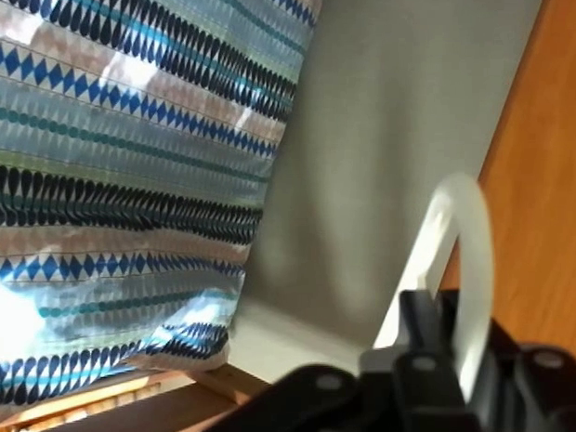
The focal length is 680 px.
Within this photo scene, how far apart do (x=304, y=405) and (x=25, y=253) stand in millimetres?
1026

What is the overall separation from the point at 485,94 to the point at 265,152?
1.741 ft

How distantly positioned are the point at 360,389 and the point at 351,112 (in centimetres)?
164.4

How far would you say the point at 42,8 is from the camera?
95.6 centimetres

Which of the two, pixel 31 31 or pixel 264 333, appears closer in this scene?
pixel 31 31

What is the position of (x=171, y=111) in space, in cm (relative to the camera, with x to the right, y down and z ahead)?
(-20.9, -18.9, 125.1)

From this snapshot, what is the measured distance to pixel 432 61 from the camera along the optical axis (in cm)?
164.2

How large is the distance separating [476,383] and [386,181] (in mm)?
1570

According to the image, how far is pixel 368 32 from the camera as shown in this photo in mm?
1707

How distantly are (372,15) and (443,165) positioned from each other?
42.0 centimetres

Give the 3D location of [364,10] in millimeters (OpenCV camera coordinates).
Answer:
(193, -510, 1709)

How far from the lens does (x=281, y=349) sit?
70.17 inches

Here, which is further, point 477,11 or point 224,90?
point 477,11

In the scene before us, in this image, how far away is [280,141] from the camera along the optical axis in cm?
164.9

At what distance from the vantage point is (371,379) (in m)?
0.128

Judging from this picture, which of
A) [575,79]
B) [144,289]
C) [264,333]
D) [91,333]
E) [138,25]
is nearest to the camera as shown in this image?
[575,79]

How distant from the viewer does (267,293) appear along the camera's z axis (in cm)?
180.3

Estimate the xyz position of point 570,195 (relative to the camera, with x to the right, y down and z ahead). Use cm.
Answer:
(18.7, -1.3, 44.1)

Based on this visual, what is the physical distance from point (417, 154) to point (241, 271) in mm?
519

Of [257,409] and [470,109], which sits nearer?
[257,409]

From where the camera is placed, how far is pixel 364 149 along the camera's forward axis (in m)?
1.716

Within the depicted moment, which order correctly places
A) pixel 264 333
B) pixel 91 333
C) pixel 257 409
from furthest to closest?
pixel 264 333, pixel 91 333, pixel 257 409

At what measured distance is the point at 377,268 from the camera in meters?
1.690
